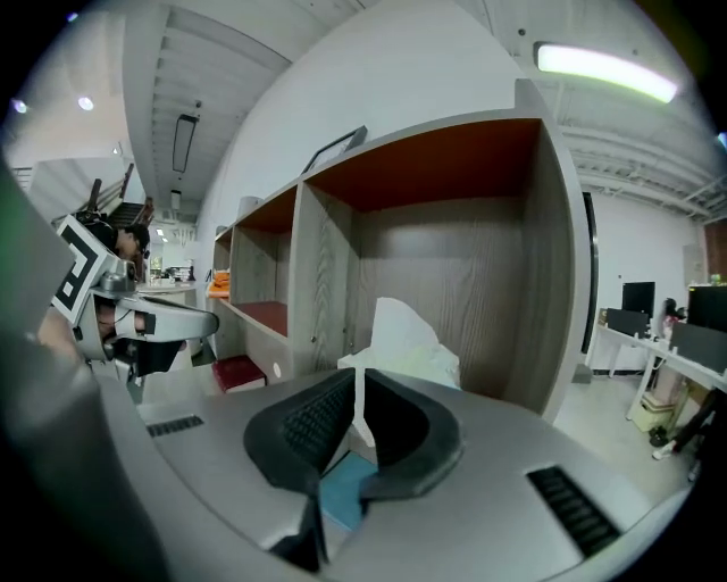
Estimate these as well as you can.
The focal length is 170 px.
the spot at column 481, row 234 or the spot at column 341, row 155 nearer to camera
spot at column 341, row 155

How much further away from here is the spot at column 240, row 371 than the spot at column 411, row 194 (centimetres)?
31.5

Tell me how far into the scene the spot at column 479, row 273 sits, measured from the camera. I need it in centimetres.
19.3

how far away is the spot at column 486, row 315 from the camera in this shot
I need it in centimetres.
18.8

